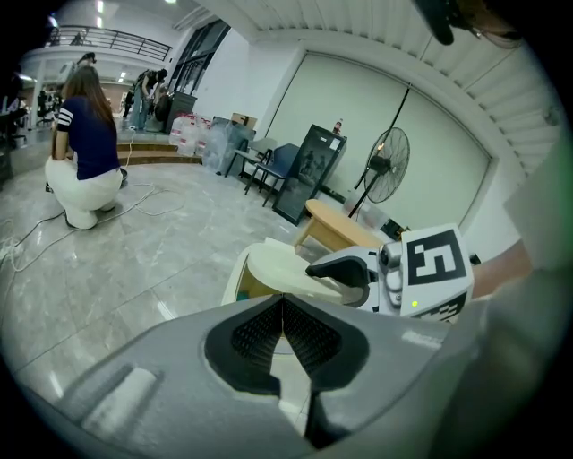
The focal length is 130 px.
1. Next, the distance between the spot at <223, 142> and the spot at <295, 235>.
A: 6.21 m B: 3.18 m C: 1.63 m
C
2. Of the spot at <385, 248> and the spot at <223, 142>, which one is farther from the camera?
A: the spot at <385, 248> B: the spot at <223, 142>
B
3. what is distance of the spot at <323, 144> to the camera
A: 1.17 m B: 1.95 m
A
4. If I drew a straight line from the spot at <228, 190> to the spot at <290, 143>, how long would it be?
A: 2.16 m B: 9.30 m C: 1.04 m D: 4.48 m
C
5. What distance separates the spot at <385, 248> from the spot at <174, 150>?
A: 2.65 m B: 1.40 m
A
6. what is distance of the spot at <295, 235> to the camera
A: 1.37 m B: 2.22 m C: 3.59 m
A
7. Along the viewing direction, how far away is the spot at <290, 143>?
A: 1.68 m B: 0.93 m
A
8. How far away does the spot at <228, 190> sit from the point where this was shot?
A: 3.22 m B: 1.56 m
B
